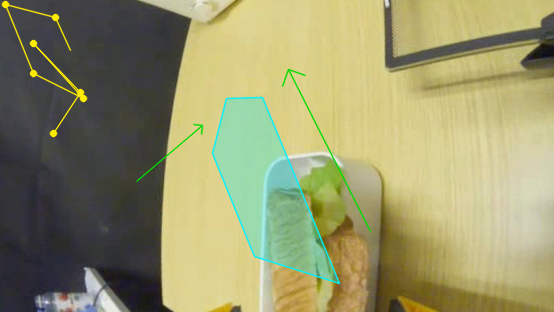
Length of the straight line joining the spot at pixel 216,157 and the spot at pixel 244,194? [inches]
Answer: about 2.9 in
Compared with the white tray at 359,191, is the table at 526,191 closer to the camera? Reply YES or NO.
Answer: YES
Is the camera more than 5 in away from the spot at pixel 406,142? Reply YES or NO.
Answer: YES
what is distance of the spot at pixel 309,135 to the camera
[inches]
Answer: about 10.7 in
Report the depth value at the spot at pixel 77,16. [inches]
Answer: about 26.6 in
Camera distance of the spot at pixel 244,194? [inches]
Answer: about 12.7 in
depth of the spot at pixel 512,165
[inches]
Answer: about 6.1 in
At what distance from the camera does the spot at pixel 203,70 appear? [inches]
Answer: about 17.6 in
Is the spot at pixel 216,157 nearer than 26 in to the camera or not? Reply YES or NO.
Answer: YES
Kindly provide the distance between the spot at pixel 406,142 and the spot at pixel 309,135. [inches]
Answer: about 3.4 in
